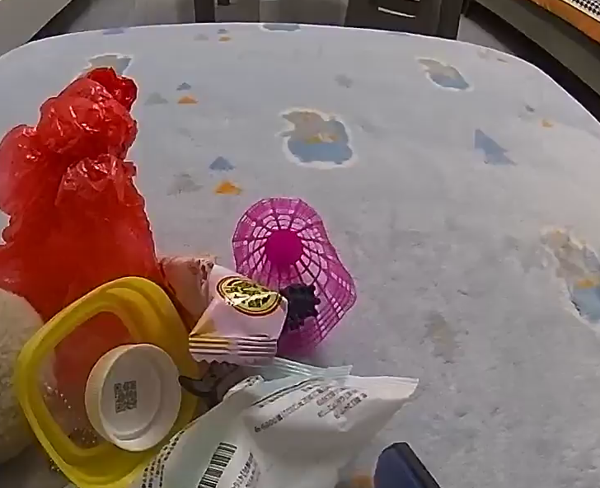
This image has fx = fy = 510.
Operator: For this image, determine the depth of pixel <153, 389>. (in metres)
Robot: The camera is 0.189 m from pixel <153, 389>.
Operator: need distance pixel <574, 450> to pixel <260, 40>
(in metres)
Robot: Looks like 0.497 m.
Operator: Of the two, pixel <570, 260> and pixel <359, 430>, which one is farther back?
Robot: Pixel <570, 260> is more distant.
